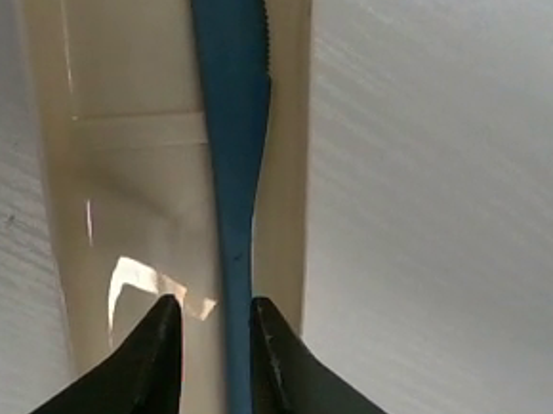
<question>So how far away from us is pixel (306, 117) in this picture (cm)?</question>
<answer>approximately 15.9 cm</answer>
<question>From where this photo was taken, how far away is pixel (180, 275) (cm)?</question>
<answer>approximately 17.2 cm</answer>
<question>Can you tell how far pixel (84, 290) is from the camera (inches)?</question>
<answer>approximately 6.6 in</answer>
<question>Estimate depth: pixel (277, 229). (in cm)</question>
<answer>approximately 17.1 cm</answer>
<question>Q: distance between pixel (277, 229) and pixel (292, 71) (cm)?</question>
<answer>approximately 3.7 cm</answer>
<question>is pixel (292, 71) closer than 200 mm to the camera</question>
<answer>yes</answer>
